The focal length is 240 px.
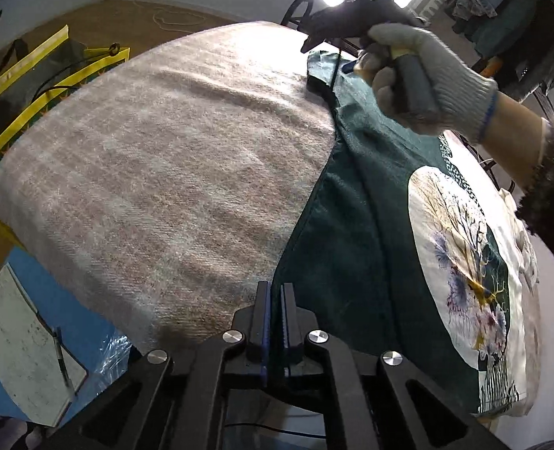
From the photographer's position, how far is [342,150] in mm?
207

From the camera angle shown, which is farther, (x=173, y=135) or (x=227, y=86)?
(x=227, y=86)

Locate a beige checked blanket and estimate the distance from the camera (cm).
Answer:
(162, 165), 13.8 cm

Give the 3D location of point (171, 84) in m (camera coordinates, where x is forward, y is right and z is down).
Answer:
(0.182, -0.099, -0.133)

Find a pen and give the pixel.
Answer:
(61, 359)

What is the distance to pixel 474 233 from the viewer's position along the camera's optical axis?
24.7cm

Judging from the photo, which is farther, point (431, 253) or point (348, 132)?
point (348, 132)

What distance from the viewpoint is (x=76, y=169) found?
11.4cm

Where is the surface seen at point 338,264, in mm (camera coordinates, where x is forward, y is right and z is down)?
(148, 39, 25)

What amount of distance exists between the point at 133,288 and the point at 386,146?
271 mm

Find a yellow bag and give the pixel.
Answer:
(18, 99)

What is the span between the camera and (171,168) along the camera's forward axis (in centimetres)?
14.0

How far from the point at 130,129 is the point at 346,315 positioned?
0.197m

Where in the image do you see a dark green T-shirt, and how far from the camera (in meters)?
(354,232), 0.165 meters

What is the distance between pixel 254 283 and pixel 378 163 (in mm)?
174

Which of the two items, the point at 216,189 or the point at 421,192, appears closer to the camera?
the point at 216,189

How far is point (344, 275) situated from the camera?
0.146m

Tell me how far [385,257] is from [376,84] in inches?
6.20

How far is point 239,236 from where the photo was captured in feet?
0.436

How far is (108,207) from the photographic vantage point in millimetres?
113

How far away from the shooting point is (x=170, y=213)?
0.125m
